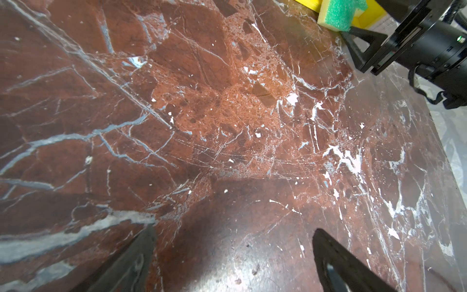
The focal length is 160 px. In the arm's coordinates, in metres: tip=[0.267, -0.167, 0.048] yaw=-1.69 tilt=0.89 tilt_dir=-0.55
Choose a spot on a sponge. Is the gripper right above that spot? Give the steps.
Sponge: at (338, 10)
Going straight down, the gripper lands at: (209, 228)
Offset right in the picture ~ 0.206 m
Offset up in the picture ~ 0.313 m
Picture right, in the arm's axes = (cos(yaw), sin(yaw)) = (cos(-1.69), sin(-1.69)) = (-0.119, -0.993)
Picture up, in the arm's axes = (-sin(yaw), cos(yaw)) = (0.993, -0.119)
Move = offset right * picture right + offset up * picture up = 0.206 * (-0.119, -0.993) + 0.313 * (0.993, -0.119) = (0.286, -0.242) m
Target = tip + move = (0.267, -0.167) + (0.286, -0.242) = (0.553, -0.409) m
Length of the move = sqrt(0.286**2 + (-0.242)**2) = 0.375 m
Lined up (within 0.02 m)? 0.375 >= 0.02, so no
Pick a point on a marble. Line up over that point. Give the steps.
Marble: at (198, 119)
Going straight down, the gripper lands at: (209, 228)
Offset right in the picture ~ -0.015 m
Offset up in the picture ~ 0.085 m
Picture right, in the arm's axes = (cos(yaw), sin(yaw)) = (cos(-1.69), sin(-1.69)) = (-0.119, -0.993)
Picture up, in the arm's axes = (-sin(yaw), cos(yaw)) = (0.993, -0.119)
Move = offset right * picture right + offset up * picture up = -0.015 * (-0.119, -0.993) + 0.085 * (0.993, -0.119) = (0.086, 0.005) m
Target = tip + move = (0.267, -0.167) + (0.086, 0.005) = (0.353, -0.162) m
Length of the move = sqrt(0.086**2 + 0.005**2) = 0.086 m
Lined up before the move (within 0.02 m)? 0.086 >= 0.02, so no
